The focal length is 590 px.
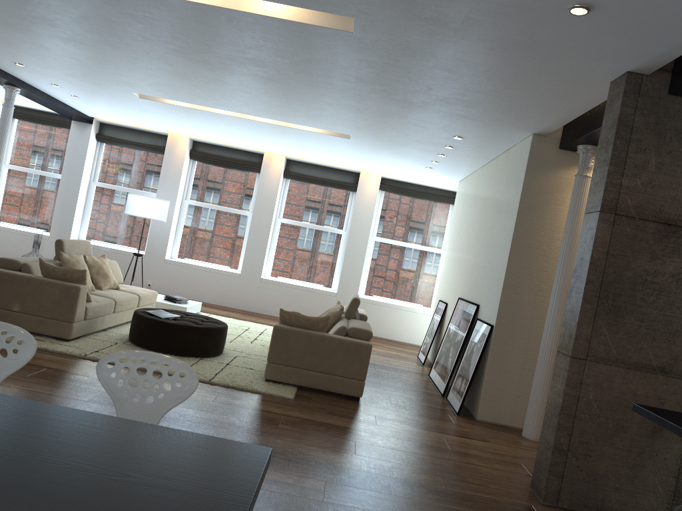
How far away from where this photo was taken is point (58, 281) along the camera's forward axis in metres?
5.89

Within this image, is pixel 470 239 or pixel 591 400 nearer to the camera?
pixel 591 400

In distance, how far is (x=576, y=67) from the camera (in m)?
4.11

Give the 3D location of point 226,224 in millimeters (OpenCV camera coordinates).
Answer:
(-2209, -599, 11421)

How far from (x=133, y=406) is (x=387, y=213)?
9252 mm

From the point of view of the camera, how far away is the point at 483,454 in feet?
16.1

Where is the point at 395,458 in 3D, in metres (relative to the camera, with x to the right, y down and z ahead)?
(0.41, 1.50, 4.36)

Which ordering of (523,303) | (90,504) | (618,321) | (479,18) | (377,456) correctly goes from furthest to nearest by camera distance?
1. (523,303)
2. (377,456)
3. (618,321)
4. (479,18)
5. (90,504)

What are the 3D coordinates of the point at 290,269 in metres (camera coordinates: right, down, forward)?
(-0.98, 0.26, 11.41)

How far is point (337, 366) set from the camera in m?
5.83

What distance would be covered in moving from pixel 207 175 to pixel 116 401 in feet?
30.9

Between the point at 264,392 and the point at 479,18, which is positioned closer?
the point at 479,18

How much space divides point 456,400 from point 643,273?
286 cm

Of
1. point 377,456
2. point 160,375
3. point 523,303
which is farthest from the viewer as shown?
point 523,303

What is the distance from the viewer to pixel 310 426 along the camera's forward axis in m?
4.74

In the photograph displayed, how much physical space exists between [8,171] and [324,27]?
958cm

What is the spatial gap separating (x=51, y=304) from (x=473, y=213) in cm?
542

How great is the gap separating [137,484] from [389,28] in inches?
136

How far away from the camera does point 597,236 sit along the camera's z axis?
13.1ft

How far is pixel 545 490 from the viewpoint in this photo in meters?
4.00

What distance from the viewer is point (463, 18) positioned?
3.68m

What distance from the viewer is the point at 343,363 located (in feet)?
19.1
